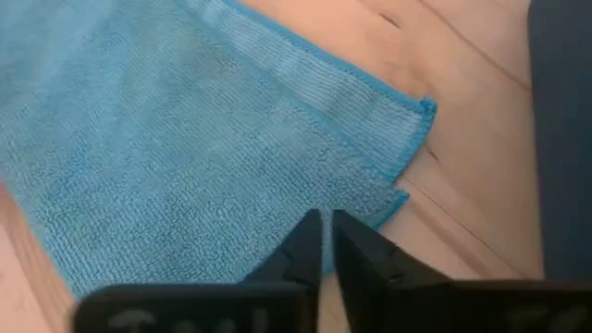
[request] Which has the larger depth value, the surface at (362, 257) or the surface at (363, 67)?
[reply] The surface at (363, 67)
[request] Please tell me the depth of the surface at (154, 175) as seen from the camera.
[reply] 0.145 m
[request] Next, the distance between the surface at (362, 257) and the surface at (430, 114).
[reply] 0.077 m
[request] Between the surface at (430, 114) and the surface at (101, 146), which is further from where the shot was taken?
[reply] The surface at (101, 146)
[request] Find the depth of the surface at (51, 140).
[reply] 0.163 m
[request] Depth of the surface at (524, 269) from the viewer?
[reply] 0.107 m
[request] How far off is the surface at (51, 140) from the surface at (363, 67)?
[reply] 0.170 m
